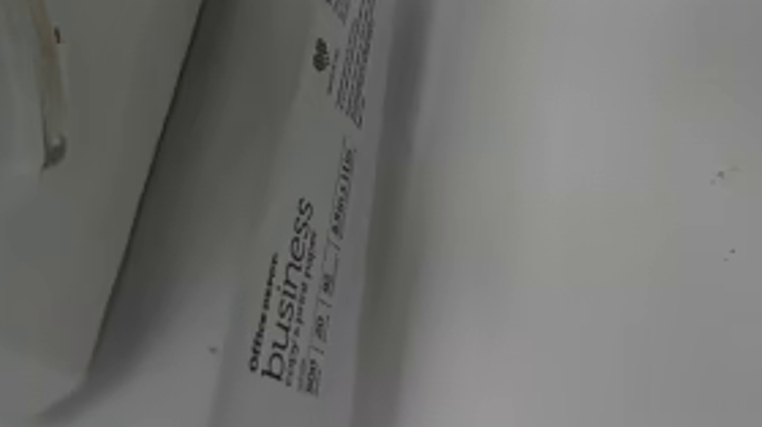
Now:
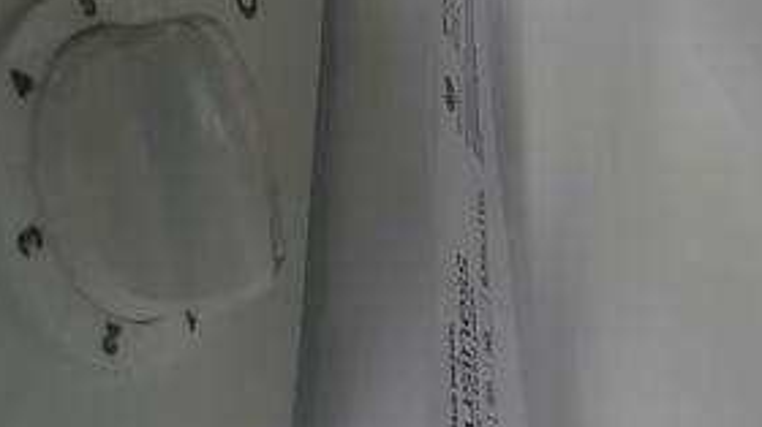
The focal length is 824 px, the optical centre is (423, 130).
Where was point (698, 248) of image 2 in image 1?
[558, 175]
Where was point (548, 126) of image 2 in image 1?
[445, 68]
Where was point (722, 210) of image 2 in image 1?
[584, 143]
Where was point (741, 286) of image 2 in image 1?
[591, 208]
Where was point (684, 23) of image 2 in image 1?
out of view
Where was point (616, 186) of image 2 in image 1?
[496, 120]
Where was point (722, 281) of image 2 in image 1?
[575, 203]
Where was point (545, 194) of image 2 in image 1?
[434, 126]
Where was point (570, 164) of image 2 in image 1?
[459, 101]
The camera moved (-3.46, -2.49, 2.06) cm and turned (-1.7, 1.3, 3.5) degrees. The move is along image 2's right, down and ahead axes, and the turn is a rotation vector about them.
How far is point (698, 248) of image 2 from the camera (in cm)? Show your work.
In image 1: (558, 175)
Lens distortion: small
With the camera's turn undone = (558, 175) rotated by (1.7, -1.3, -3.5) degrees = (540, 143)
Parallax in x = 540 - 698 = -158 px
Pixels from centre = 540 - 423 = 117 px
Depth = (focal length * move right - pixels from centre * move ahead) / parallax = (824 * (-3.46) - 117 * 2.06) / (-158) = (-2851.04 - 241.02) / (-158) = -3092.06 / (-158) = 19.6 cm
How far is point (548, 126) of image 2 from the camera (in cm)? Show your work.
In image 1: (445, 68)
Lens distortion: small
With the camera's turn undone = (445, 68) rotated by (1.7, -1.3, -3.5) degrees = (422, 43)
Parallax in x = 422 - 548 = -126 px
Pixels from centre = 422 - 423 = -1 px
Depth = (focal length * move right - pixels from centre * move ahead) / parallax = (824 * (-3.46) - (-1) * 2.06) / (-126) = (-2851.04 - (-2.06)) / (-126) = -2848.98 / (-126) = 22.6 cm
